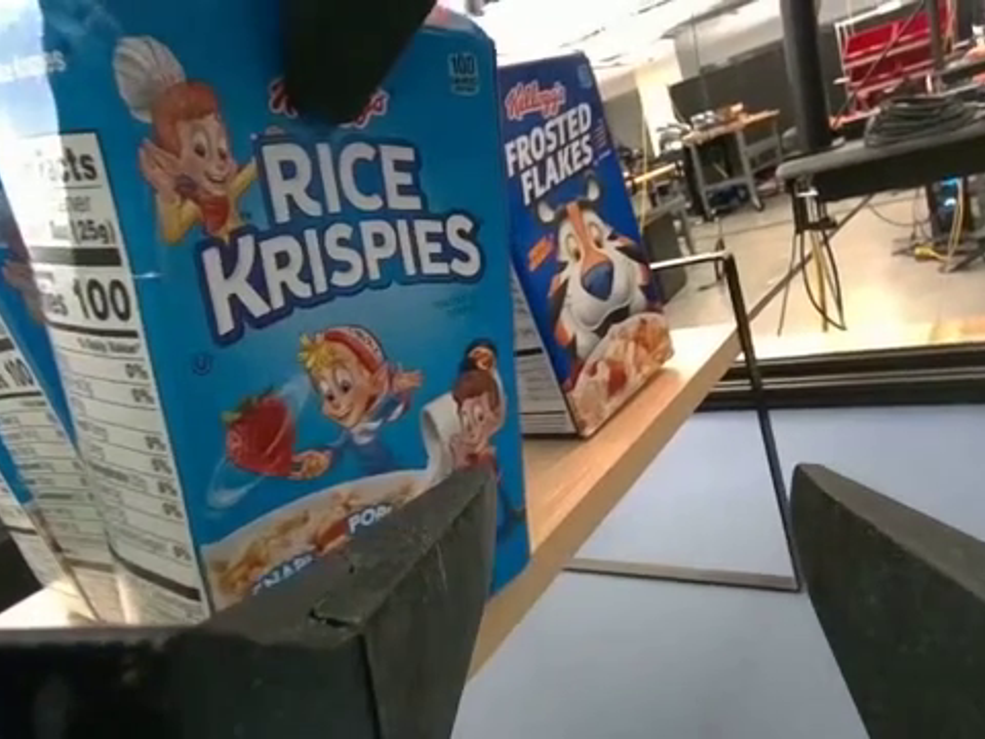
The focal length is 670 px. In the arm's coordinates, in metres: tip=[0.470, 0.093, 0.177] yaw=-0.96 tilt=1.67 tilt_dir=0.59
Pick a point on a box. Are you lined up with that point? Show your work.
Box: pixel (589, 321)
Going straight down, the gripper lands: below the picture
Error right in the picture: about -0.007 m
Error up in the picture: about 0.124 m
Picture right, in the arm's axes = (cos(yaw), sin(yaw)) = (cos(-0.96), sin(-0.96)) = (0.574, -0.819)
Picture up, in the arm's axes = (-sin(yaw), cos(yaw)) = (0.819, 0.574)
Move = error right * picture right + error up * picture up = -0.007 * (0.574, -0.819) + 0.124 * (0.819, 0.574) = (0.098, 0.077) m
Target = tip + move = (0.470, 0.093) + (0.098, 0.077) = (0.568, 0.170) m
Distance to move = sqrt(0.098^2 + 0.077^2) = 0.125 m
Lined up (within 0.02 m)? 0.125 >= 0.02, so no
